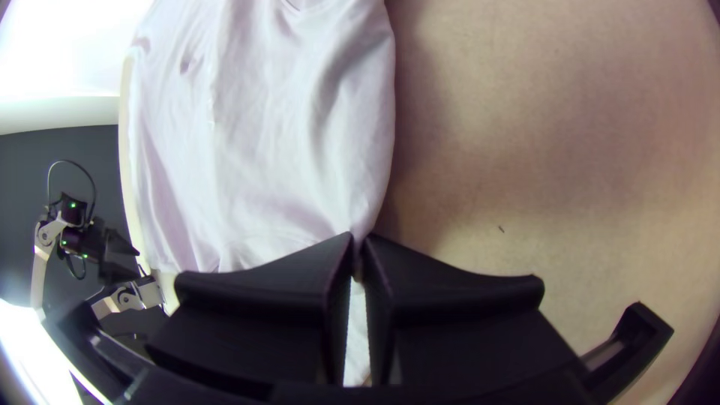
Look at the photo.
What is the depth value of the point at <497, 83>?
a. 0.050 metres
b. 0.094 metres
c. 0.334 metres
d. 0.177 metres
b.
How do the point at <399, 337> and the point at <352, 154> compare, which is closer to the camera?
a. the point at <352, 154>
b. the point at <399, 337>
b.
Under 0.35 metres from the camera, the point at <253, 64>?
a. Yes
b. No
a.
